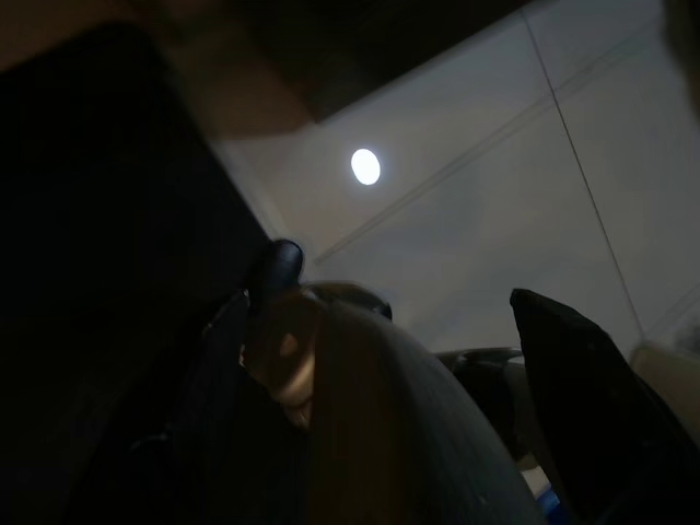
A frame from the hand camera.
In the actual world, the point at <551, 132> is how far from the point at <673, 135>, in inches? Around 12.9 in, point to point.
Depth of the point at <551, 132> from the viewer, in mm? Estimated at 801 mm.
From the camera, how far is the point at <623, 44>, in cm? 86.4 cm.
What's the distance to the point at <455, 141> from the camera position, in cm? Close to 72.4 cm.
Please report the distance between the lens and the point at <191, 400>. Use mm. About 74 mm.
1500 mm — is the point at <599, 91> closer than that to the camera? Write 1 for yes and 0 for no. 1
